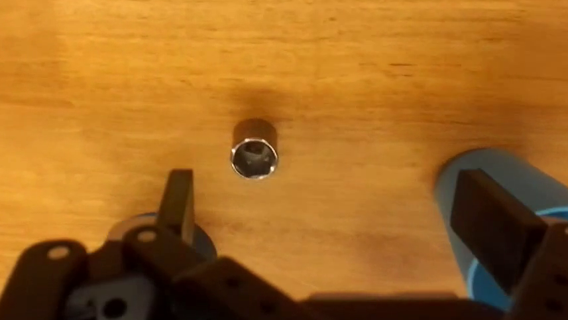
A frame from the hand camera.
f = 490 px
How long is the small shiny socket-like cylinder? -> Judging from the image, the small shiny socket-like cylinder is about 3.6 cm long.
Looking at the picture, what's the actual width of the small shiny socket-like cylinder? -> The true width of the small shiny socket-like cylinder is 2.5 cm.
Give me the depth of the small shiny socket-like cylinder. -> In this image, the depth of the small shiny socket-like cylinder is roughly 27.1 cm.
